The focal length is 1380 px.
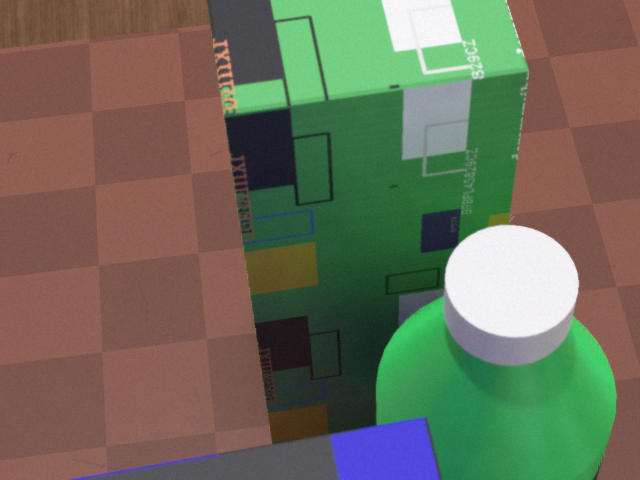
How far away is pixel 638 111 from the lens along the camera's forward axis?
0.56 m

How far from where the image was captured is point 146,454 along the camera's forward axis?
1.580 ft

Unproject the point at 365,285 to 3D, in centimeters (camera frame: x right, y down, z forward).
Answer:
(1.3, 1.3, 38.9)

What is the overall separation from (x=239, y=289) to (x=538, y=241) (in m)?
0.22

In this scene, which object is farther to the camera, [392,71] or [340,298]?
[340,298]

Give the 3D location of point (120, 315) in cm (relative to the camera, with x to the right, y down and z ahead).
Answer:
(-7.4, 2.8, 51.4)

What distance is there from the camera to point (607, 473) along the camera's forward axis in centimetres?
47.1

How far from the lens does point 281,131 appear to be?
0.33 meters

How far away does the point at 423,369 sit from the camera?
1.104ft

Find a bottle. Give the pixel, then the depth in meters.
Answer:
(503, 365), 0.319 meters

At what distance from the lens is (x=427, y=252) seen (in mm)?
380

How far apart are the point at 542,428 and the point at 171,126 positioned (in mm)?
276

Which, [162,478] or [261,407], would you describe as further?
[261,407]

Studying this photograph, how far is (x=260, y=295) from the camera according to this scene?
38.5cm

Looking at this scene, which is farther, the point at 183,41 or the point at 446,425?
the point at 183,41

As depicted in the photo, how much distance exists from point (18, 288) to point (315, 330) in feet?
0.53

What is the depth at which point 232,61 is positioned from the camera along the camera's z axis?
0.33 m

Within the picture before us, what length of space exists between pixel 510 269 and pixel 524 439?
0.146 ft
